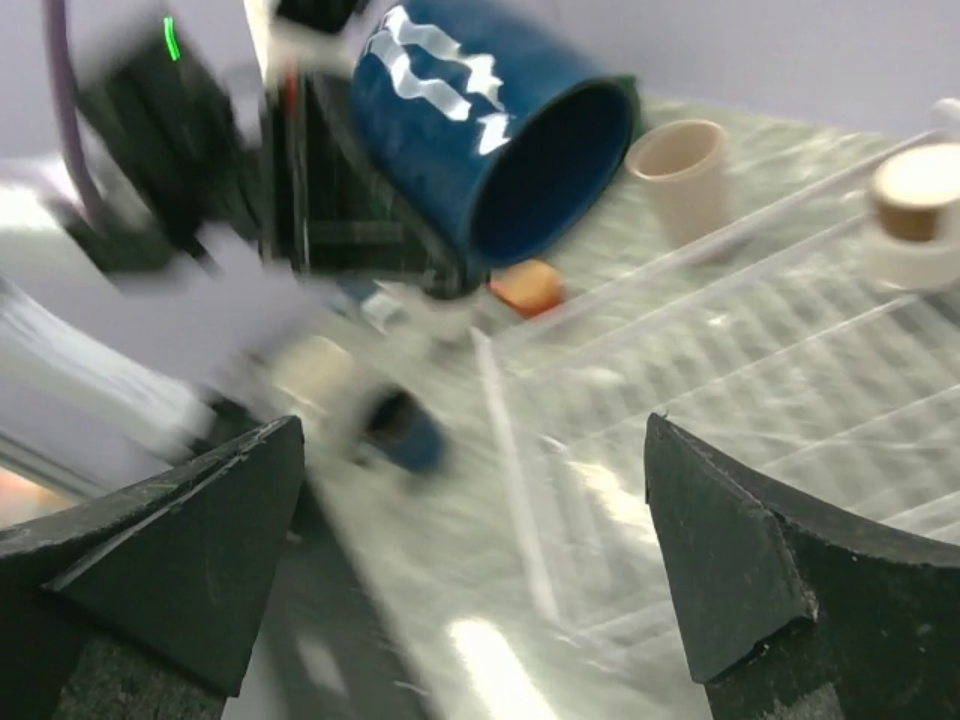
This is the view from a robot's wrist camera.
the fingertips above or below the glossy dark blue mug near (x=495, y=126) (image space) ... below
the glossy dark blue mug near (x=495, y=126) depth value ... 20 centimeters
